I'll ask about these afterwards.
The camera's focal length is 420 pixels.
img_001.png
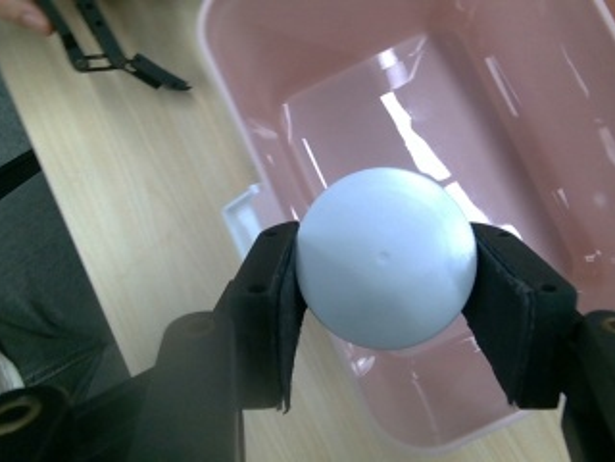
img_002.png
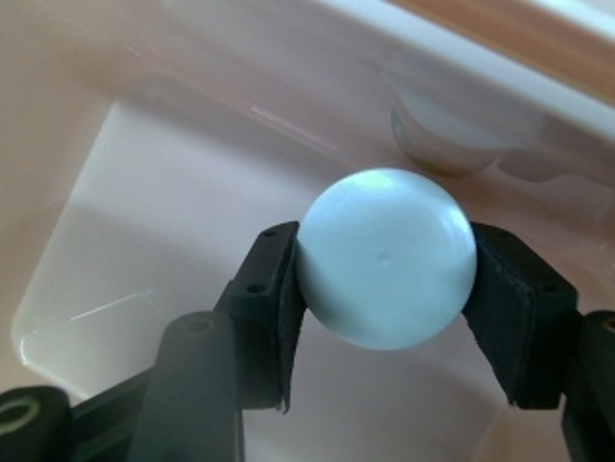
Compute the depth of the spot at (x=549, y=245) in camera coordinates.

6.0 in

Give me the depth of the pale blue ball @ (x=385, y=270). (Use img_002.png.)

3.2 in

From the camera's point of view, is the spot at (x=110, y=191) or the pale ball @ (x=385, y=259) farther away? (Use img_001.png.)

the spot at (x=110, y=191)

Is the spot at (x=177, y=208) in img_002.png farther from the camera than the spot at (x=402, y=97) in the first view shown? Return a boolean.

false

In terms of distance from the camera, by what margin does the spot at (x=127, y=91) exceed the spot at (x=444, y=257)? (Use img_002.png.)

4.1 in

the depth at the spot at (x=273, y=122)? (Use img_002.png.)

6.8 in

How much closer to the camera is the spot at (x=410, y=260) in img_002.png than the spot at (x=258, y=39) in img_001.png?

5.8 in

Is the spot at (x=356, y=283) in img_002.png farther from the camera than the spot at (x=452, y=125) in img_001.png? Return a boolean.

false

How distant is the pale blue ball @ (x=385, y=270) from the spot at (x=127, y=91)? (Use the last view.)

6.0 in

